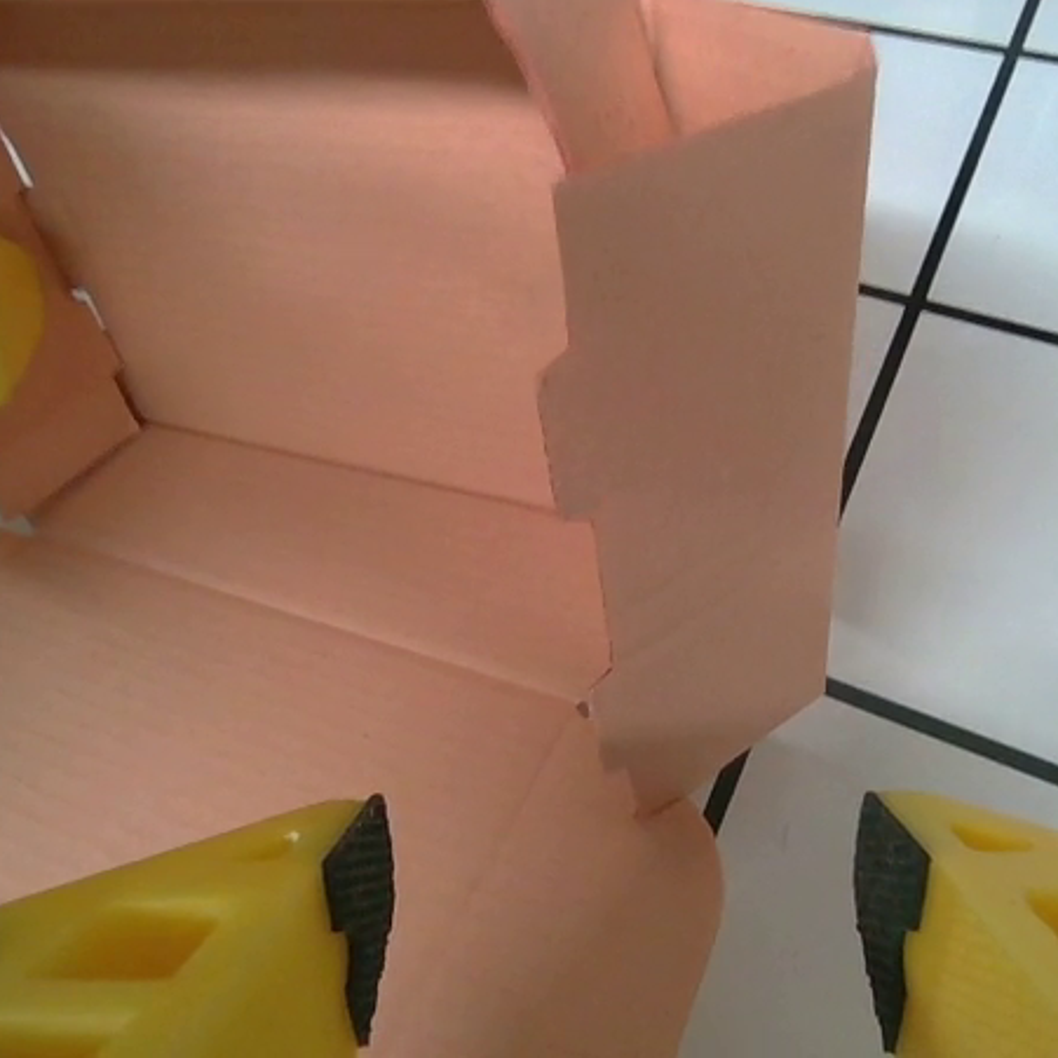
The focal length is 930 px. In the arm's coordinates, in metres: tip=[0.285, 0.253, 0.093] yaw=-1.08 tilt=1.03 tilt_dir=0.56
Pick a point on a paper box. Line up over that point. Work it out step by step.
Paper box: at (439, 512)
Spot straight below the gripper: (678, 947)
Error right in the image ≈ -0.047 m
Error up in the image ≈ 0.086 m
Image right, in the arm's axes = (cos(yaw), sin(yaw)) = (cos(-1.08), sin(-1.08)) = (0.471, -0.882)
Image up, in the arm's axes = (-sin(yaw), cos(yaw)) = (0.882, 0.471)
Move = error right × image right + error up × image up = -0.047 × (0.471, -0.882) + 0.086 × (0.882, 0.471) = (0.054, 0.082) m
Target = tip + move = (0.285, 0.253) + (0.054, 0.082) = (0.339, 0.335) m
Length of the move = √(0.054² + 0.082²) = 0.098 m
Lined up before the move (within 0.02 m)? 0.098 ≥ 0.02, so no
